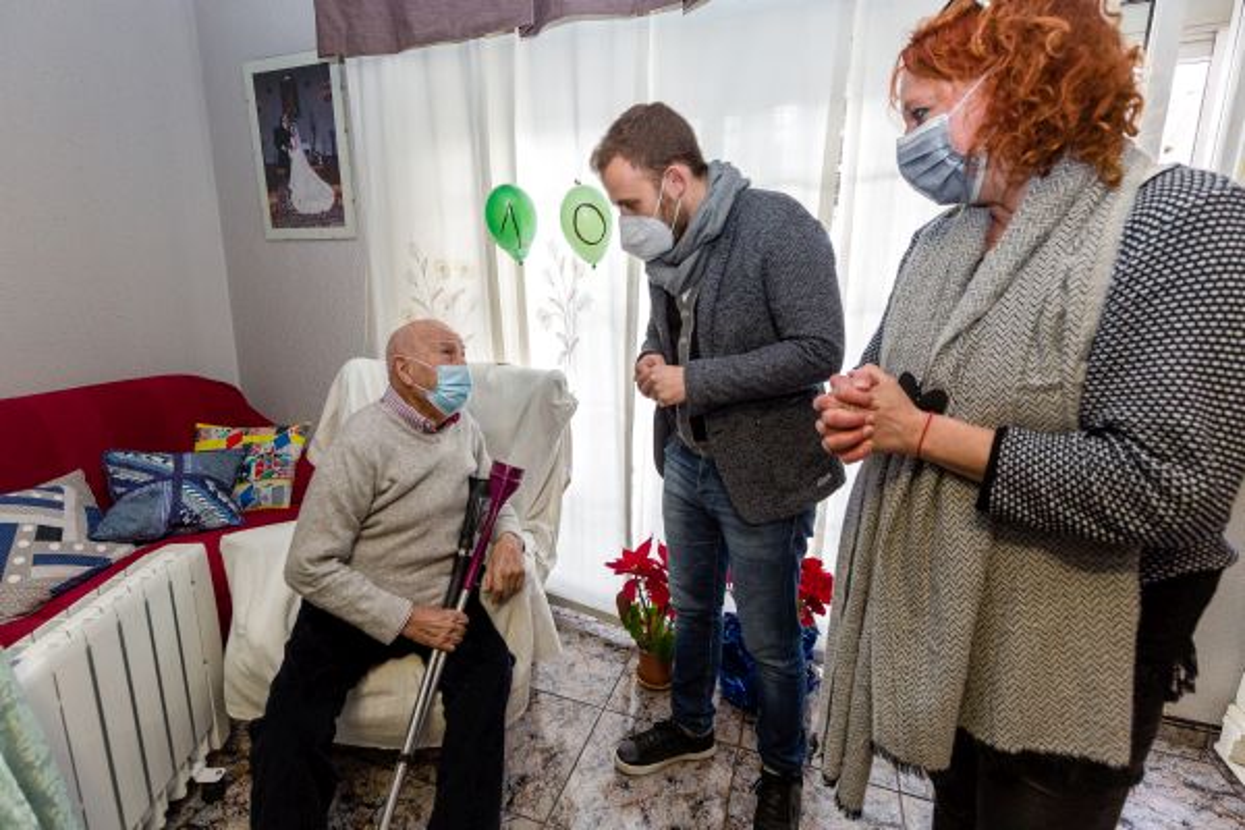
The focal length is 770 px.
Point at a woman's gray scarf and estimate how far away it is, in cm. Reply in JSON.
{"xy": [930, 536], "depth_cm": 104.7}
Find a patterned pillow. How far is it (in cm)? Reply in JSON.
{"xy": [169, 494], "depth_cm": 215.3}
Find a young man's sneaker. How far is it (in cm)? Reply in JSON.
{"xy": [660, 748], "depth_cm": 183.9}
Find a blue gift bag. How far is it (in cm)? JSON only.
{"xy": [748, 667], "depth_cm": 205.1}
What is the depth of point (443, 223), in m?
2.341
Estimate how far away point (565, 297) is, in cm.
218.8
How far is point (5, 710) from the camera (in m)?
1.131
